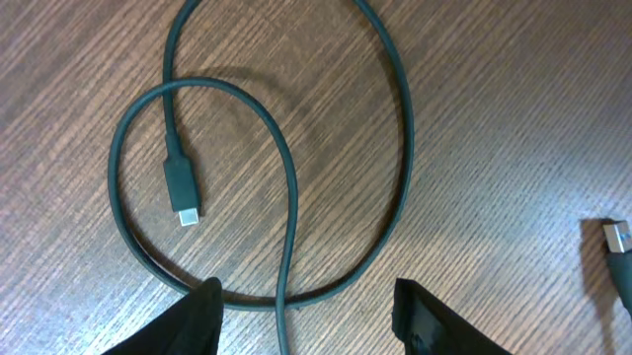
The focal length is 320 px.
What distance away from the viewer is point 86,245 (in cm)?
14.6

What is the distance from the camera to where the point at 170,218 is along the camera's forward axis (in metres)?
0.147

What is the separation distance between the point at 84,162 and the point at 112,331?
0.079 meters

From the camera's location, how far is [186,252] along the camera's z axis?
147 millimetres

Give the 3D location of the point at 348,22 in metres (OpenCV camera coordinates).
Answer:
(0.016, -0.072, 0.149)

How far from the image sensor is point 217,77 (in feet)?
0.484

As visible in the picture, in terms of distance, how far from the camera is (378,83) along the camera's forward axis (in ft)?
0.487

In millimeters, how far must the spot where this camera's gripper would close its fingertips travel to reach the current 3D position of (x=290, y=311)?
60

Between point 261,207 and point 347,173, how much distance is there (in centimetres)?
4.3

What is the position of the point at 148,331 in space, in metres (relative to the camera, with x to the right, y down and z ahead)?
(-0.032, 0.030, 0.062)

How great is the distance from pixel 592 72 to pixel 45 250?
0.879ft

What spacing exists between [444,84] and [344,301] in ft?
0.365

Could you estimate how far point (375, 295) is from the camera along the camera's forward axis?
0.148m

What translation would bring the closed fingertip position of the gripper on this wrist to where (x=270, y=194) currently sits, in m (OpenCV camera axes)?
(-0.019, -0.027, 0.053)

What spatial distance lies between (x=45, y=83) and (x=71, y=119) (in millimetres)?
21

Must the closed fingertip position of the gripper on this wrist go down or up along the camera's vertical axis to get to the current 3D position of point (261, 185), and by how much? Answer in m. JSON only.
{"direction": "up", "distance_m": 0.031}

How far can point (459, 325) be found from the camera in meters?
0.065

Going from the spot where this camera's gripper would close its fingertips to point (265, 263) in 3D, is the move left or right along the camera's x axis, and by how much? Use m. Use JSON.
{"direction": "left", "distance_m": 0.022}

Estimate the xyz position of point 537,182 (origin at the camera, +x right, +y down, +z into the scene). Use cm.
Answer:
(10.6, 0.3, 14.9)

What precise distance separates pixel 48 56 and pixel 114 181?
0.066 metres

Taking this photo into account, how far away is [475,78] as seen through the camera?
149mm

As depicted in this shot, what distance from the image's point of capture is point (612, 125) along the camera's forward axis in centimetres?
15.0
